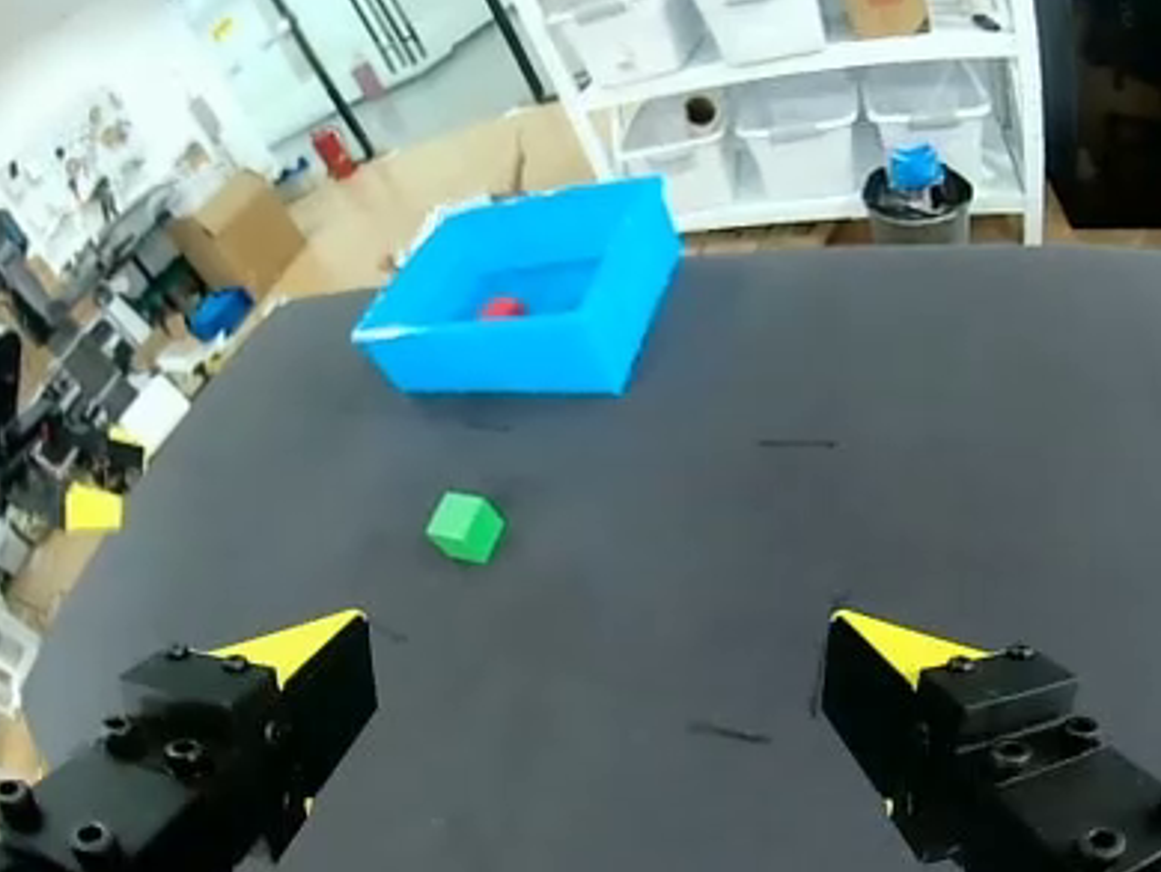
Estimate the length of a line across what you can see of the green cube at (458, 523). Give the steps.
True span ≈ 4.5 cm
Edge pixels: (432, 510), (499, 544)
Span in the image = √((499 − 432)² + (544 − 510)²) = 75 px
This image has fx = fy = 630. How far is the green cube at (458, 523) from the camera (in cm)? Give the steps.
Depth = focal length × true span / span in the image = 630 × 4.5 / 75 = 37.8 cm
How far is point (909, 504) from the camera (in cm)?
28.9
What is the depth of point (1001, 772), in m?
0.057
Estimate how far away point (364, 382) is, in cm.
55.5
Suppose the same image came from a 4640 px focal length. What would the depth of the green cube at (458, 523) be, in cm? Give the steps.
Depth = focal length × true span / span in the image = 4640 × 4.5 / 75 = 278.4 cm
